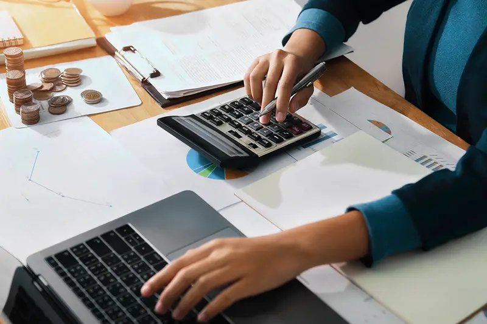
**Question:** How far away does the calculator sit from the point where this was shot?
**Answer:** 94.9cm.

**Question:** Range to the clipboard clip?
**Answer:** 108.1cm.

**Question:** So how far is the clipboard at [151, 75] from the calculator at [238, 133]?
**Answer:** 17.5cm.

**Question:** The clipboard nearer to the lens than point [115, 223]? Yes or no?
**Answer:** No.

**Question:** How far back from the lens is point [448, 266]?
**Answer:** 81.5cm.

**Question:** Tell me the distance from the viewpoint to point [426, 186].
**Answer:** 84.0cm.

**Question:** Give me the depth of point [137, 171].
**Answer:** 91.5cm.

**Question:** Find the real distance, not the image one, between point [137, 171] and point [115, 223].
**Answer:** 9.7cm.

